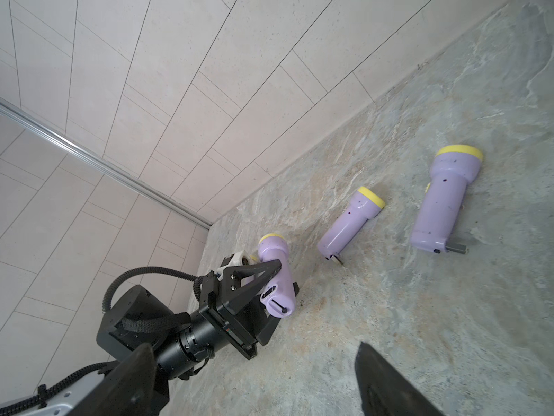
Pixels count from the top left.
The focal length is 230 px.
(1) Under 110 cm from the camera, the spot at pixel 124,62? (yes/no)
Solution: Yes.
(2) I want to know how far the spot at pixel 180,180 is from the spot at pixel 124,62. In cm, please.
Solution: 36.9
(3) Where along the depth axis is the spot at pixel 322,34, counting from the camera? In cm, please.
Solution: 48.2
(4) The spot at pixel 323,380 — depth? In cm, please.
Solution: 32.3
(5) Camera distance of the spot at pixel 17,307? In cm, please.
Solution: 52.0
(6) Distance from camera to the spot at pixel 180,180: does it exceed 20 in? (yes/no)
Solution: Yes.
